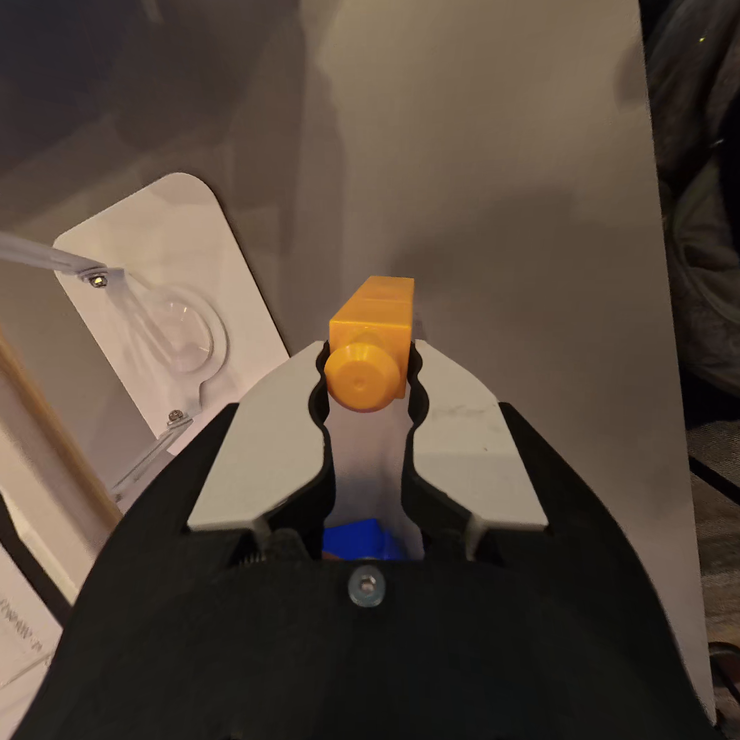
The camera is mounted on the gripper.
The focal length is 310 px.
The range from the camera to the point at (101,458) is 34 cm.
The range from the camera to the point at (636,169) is 21 cm.
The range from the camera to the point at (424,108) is 21 cm.
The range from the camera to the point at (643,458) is 27 cm.
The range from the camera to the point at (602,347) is 24 cm.
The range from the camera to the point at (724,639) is 124 cm.
